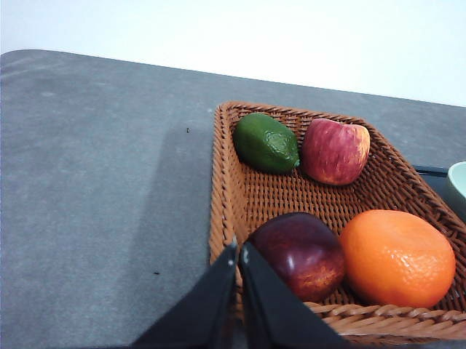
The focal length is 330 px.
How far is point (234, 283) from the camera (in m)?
0.101
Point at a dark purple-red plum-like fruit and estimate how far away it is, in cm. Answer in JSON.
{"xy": [302, 254], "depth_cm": 19.9}
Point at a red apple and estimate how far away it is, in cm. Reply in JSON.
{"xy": [335, 152], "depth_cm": 33.6}
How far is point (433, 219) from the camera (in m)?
0.277
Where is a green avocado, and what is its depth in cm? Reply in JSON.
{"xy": [266, 142], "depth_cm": 35.0}
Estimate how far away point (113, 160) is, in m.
0.373
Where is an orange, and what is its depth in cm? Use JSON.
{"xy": [397, 257], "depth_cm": 21.2}
